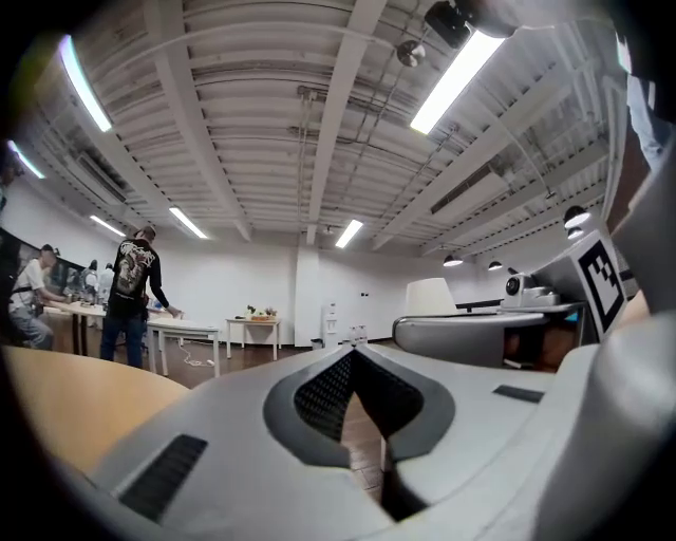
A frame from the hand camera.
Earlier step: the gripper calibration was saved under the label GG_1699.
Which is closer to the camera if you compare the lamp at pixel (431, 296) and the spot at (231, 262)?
The lamp at pixel (431, 296) sits closer.
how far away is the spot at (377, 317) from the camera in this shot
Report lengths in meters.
About 3.91 m.
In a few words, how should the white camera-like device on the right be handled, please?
Gently, without touching its lens
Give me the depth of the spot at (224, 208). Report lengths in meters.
Close to 2.19 m.
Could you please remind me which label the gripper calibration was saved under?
The gripper calibration was saved under the label GG_1699.
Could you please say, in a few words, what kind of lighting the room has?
Bright overhead artificial lights
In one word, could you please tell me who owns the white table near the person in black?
Unknown
